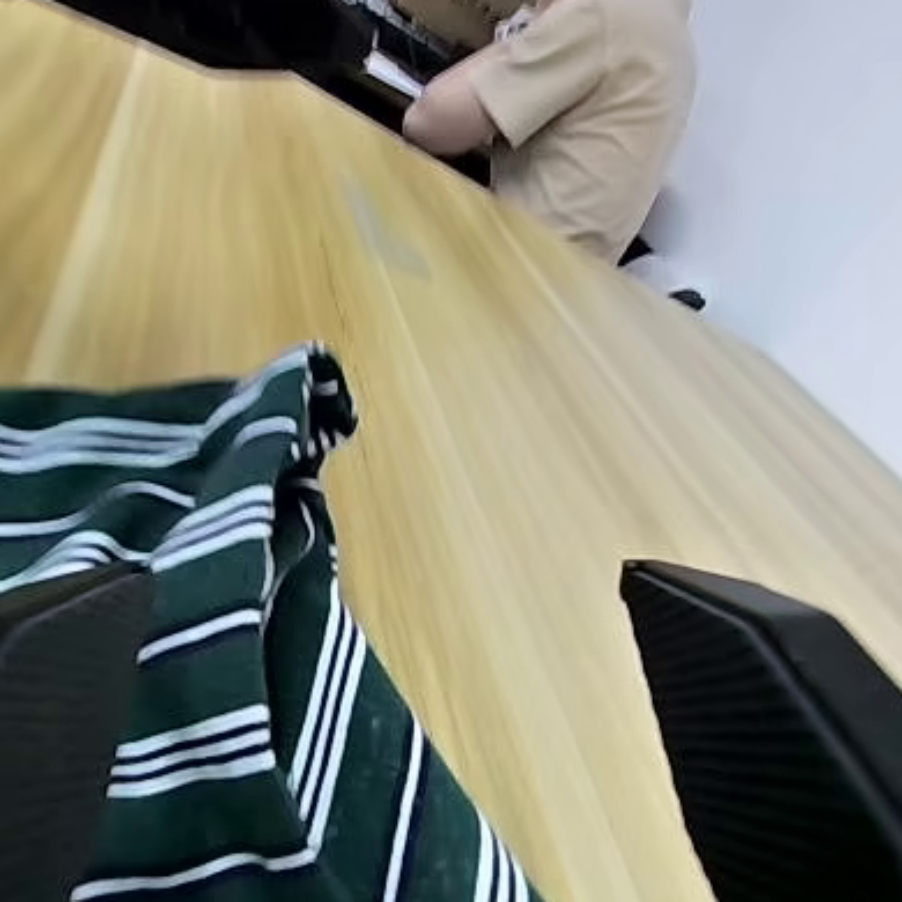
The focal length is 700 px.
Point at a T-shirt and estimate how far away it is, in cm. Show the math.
Location: (588, 93)
Opposite edges: (496, 47), (676, 137)
Apparent size = sqrt((676 - 496)**2 + (137 - 47)**2) = 201 px
Physical size ~ 26.1 cm
Distance = focal length * physical size / apparent size = 700 * 26.1 / 201 = 90.9 cm
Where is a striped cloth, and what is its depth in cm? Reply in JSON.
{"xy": [294, 863], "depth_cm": 13.4}
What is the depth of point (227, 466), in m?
0.189
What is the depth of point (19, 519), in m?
0.162
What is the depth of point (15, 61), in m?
0.350
